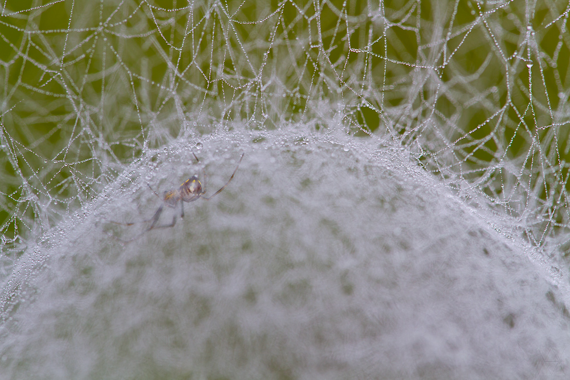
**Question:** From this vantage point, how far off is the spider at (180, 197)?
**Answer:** 3.6 cm.

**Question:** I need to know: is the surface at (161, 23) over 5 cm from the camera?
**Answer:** No.

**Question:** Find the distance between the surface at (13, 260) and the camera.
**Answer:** 3.7 cm.

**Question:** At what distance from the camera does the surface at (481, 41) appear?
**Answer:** 3.7 cm.

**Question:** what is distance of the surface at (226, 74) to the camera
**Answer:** 3.8 cm.

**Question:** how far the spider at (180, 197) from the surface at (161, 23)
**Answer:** 1.7 cm.

